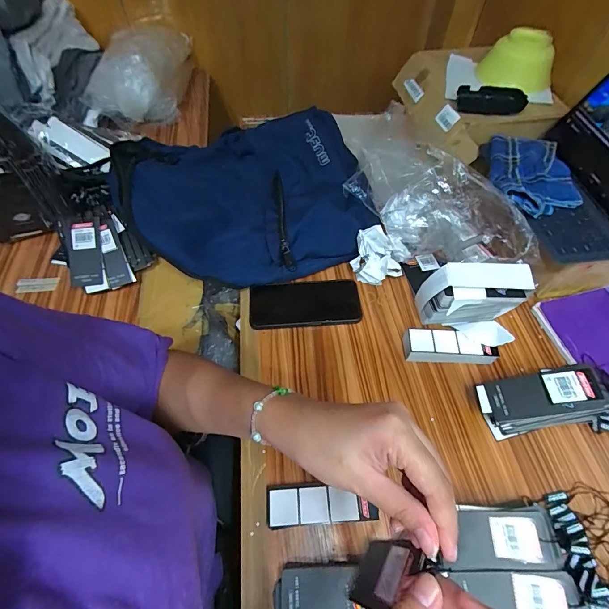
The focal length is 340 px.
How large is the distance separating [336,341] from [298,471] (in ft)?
0.614

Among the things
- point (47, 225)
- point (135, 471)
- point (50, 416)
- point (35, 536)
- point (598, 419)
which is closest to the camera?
point (35, 536)

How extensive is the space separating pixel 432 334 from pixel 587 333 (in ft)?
0.813

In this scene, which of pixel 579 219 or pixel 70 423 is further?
pixel 579 219

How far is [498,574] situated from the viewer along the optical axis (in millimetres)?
339

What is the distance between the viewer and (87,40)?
82.9 centimetres

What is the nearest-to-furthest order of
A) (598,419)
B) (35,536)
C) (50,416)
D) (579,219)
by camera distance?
(35,536) → (50,416) → (598,419) → (579,219)

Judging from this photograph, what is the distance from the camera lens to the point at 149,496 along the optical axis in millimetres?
239

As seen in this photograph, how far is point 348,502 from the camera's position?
0.374m

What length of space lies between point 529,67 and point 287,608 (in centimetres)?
88.5

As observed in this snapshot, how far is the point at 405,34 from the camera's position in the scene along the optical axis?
3.304 ft

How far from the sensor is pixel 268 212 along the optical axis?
0.598 metres

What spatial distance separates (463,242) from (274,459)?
1.463 ft

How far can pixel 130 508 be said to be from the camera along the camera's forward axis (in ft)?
0.735

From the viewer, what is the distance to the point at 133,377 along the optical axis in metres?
0.311

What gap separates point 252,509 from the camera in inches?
15.18

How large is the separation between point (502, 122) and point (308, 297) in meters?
0.449

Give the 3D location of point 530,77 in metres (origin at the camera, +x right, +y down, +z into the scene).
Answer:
(0.413, -0.415, 0.618)

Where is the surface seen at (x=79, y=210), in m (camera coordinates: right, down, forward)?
(-0.374, -0.157, 0.564)

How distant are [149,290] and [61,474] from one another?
39.5 cm

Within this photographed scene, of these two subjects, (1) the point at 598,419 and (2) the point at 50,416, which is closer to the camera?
(2) the point at 50,416

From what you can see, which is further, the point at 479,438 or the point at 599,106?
the point at 599,106

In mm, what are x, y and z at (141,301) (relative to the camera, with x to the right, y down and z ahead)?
(-262, -5, 545)
